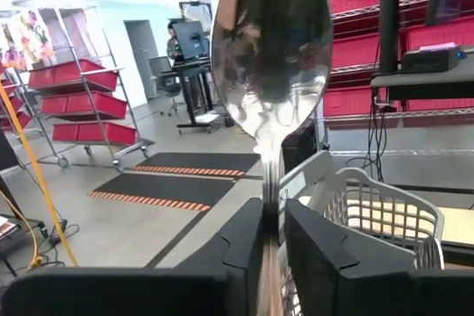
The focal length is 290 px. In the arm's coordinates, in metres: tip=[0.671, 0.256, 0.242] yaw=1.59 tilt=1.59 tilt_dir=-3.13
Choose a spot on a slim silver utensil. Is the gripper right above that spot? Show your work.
Slim silver utensil: pixel (271, 33)
Going straight down, the gripper lands at: (277, 210)
Gap right in the image ≈ 0.011 m (measured in the arm's xy plane; from this camera angle, the point appears left of the landing spot)
Gap up in the image ≈ 0.023 m
Image right, in the arm's axes = (cos(yaw), sin(yaw)) = (cos(1.59), sin(1.59)) = (-0.019, 1.000)
Image up, in the arm's axes = (-sin(yaw), cos(yaw)) = (-1.000, -0.019)
Move = gap right * image right + gap up * image up = 0.011 * (-0.019, 1.000) + 0.023 * (-1.000, -0.019) = (-0.023, 0.011) m
Target = tip + move = (0.671, 0.256) + (-0.023, 0.011) = (0.648, 0.267) m
Distance to move = sqrt((-0.023)^2 + 0.011^2) = 0.025 m
Lined up (within 0.02 m)? 0.025 >= 0.02, so no
